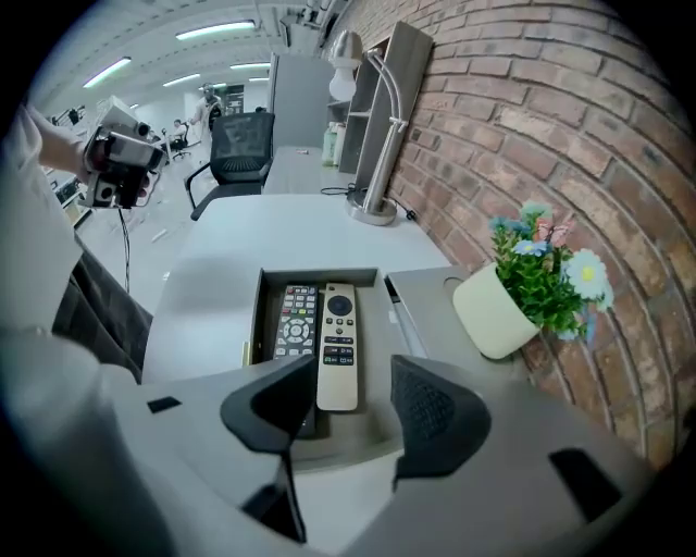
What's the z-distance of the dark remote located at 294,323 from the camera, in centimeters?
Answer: It's 19.1 centimeters away.
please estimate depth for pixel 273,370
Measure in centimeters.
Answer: About 6.7 centimeters.
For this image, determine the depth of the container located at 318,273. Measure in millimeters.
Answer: Approximately 237 millimeters.
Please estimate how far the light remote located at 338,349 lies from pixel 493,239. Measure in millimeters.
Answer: Straight line: 252 millimeters.
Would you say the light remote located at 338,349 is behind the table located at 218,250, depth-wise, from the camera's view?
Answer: No.
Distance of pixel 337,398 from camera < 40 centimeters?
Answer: Yes.
